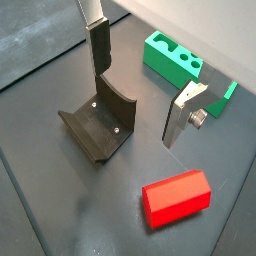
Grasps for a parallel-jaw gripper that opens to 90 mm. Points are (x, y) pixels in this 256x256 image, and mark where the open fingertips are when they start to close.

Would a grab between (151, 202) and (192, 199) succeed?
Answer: No

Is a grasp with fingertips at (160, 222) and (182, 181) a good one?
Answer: No

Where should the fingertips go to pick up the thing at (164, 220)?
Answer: [[165, 175], [182, 229]]

